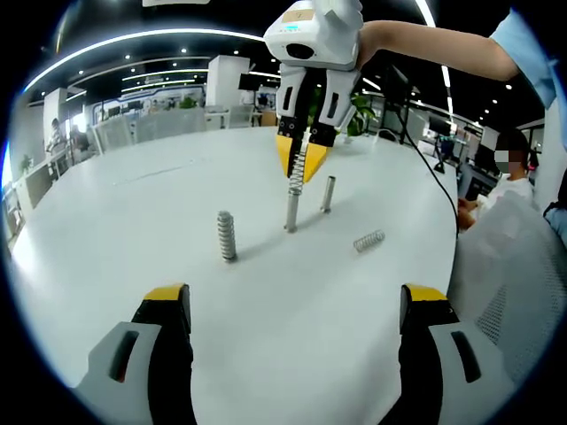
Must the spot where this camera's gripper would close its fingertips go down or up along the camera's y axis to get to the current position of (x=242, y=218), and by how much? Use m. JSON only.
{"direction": "up", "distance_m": 0.043}

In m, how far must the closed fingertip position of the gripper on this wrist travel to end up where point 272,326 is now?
0.05

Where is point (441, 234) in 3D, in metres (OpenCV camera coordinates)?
(0.288, 0.051, 0.272)

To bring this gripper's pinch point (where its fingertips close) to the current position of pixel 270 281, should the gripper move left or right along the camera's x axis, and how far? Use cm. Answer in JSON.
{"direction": "left", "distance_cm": 2.4}

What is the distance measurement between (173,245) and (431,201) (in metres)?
0.57

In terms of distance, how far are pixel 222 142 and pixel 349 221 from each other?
0.64 meters

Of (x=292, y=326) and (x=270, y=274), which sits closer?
(x=292, y=326)

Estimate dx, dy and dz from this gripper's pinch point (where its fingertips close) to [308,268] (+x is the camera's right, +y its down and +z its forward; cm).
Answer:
(1.6, 0.8, 8.1)

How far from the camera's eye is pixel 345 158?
63.0cm

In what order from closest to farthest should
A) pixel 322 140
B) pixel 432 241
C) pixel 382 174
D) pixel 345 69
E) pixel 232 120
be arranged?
1. pixel 345 69
2. pixel 322 140
3. pixel 432 241
4. pixel 382 174
5. pixel 232 120

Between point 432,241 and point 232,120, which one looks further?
point 232,120

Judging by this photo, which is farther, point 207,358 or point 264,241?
point 264,241

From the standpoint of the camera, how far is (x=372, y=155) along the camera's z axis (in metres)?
0.77

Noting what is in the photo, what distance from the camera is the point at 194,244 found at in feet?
0.67

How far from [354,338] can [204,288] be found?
146mm

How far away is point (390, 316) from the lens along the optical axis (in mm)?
142

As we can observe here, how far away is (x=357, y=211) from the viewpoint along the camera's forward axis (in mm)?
317

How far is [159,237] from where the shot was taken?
0.20m

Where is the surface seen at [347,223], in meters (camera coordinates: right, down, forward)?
(0.088, 0.025, 0.280)

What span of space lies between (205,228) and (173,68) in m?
6.34

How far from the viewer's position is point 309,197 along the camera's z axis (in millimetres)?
340

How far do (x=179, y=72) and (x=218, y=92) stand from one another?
1891 mm

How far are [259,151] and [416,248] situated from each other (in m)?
0.53

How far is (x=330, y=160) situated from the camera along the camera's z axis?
0.58 m

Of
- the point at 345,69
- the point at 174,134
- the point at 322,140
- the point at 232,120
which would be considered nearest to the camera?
the point at 345,69

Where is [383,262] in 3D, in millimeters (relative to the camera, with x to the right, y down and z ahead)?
(116, 69, 209)

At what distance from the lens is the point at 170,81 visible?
3.86 metres
